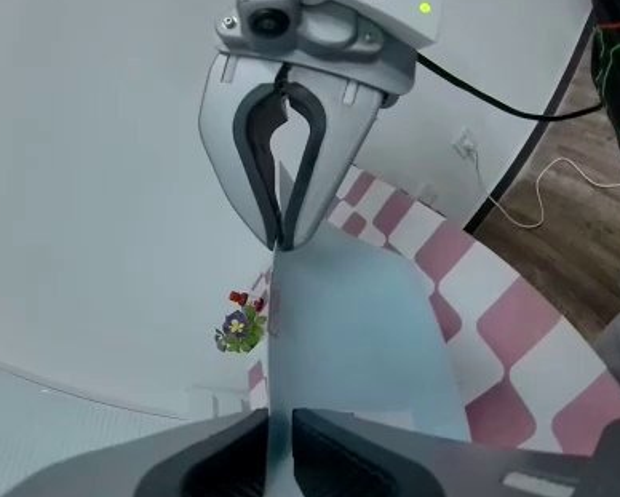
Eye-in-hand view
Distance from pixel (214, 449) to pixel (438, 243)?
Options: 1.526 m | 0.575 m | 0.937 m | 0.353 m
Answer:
0.353 m
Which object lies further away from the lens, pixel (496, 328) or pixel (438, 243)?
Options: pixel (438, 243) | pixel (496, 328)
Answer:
pixel (438, 243)
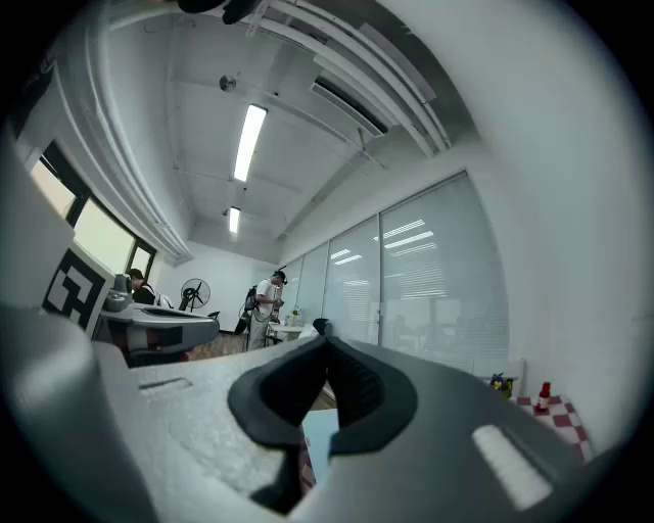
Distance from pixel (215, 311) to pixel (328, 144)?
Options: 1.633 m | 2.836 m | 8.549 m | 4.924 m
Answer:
4.924 m
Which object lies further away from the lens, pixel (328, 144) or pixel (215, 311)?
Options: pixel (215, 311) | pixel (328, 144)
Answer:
pixel (215, 311)
